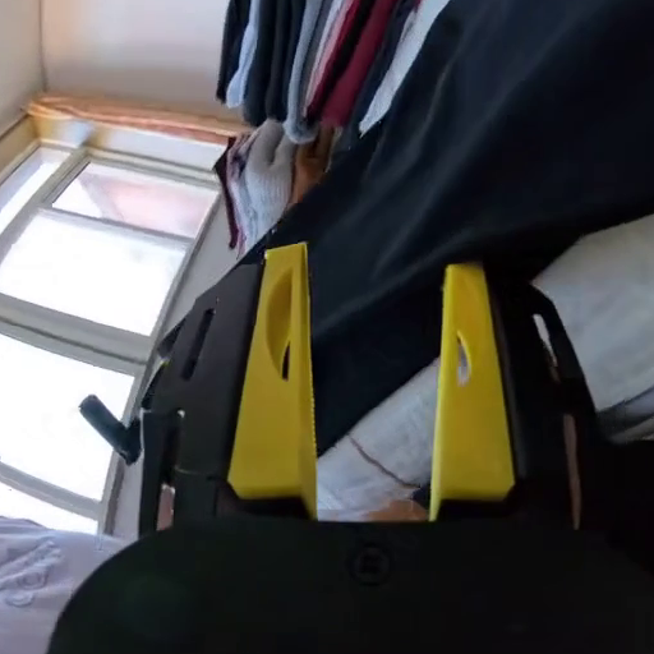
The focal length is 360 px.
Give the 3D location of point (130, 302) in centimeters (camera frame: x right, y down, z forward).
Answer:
(-101.3, -11.2, 171.2)

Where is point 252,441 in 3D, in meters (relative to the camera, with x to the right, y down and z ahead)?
(-0.016, 0.023, 0.071)

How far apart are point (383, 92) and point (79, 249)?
198.7 cm

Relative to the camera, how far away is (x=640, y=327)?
115 millimetres

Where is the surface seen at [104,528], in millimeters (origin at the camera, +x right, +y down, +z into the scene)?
(-789, 696, 1018)

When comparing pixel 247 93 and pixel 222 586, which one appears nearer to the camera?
pixel 222 586

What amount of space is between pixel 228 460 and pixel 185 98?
9.151 ft

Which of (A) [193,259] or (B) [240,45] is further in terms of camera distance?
(A) [193,259]

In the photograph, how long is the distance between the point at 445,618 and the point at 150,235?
2215 millimetres

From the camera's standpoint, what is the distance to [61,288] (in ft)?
5.361

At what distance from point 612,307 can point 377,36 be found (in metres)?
0.553

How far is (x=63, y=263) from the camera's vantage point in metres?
1.699

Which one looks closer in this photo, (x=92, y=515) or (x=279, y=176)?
(x=279, y=176)

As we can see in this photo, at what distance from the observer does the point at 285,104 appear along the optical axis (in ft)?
1.875

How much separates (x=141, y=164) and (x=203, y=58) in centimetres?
84.8

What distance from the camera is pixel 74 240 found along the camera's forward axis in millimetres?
1793

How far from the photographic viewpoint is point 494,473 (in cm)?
6.1

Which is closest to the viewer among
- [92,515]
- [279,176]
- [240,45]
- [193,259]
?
[240,45]

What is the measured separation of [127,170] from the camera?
2211 mm

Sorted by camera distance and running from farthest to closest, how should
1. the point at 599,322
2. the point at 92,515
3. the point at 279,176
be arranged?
1. the point at 92,515
2. the point at 279,176
3. the point at 599,322

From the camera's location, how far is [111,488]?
1084mm

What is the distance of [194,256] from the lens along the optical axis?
1720 mm

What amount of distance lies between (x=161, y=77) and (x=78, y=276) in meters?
1.460
